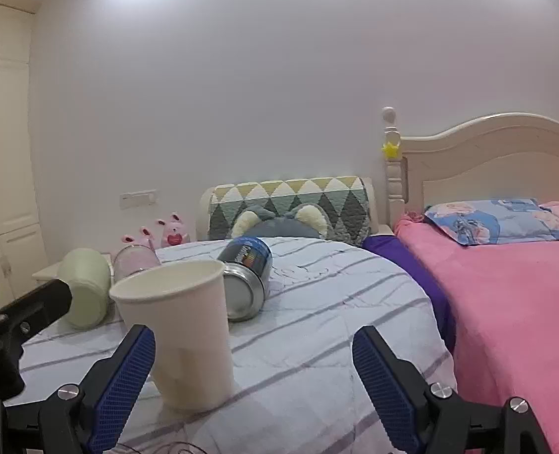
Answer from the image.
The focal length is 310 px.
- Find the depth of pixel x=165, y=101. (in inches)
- about 53.6 inches
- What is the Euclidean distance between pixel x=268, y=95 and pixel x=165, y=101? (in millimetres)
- about 511 millimetres
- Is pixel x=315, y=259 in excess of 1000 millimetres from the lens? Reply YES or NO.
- NO
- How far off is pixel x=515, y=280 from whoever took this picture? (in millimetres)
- about 583 millimetres
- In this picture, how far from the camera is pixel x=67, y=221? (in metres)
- about 1.618 metres
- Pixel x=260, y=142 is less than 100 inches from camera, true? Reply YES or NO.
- YES
